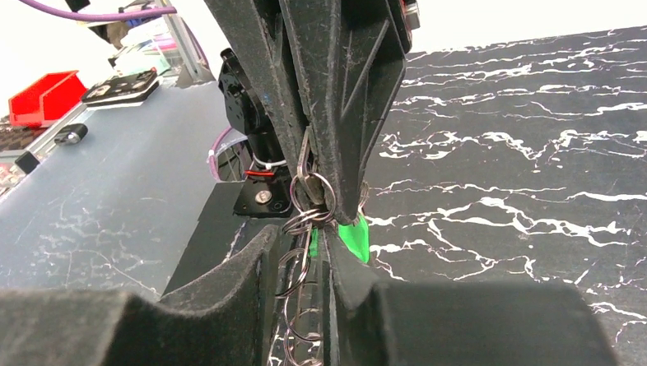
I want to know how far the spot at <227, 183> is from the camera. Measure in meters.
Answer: 0.452 meters
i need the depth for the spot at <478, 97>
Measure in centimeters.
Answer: 48.2 centimeters
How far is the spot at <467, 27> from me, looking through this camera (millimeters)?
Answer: 599 millimeters
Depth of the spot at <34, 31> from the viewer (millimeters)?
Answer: 1189 millimeters
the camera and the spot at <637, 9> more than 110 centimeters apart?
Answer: no
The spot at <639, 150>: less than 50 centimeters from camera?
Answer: yes
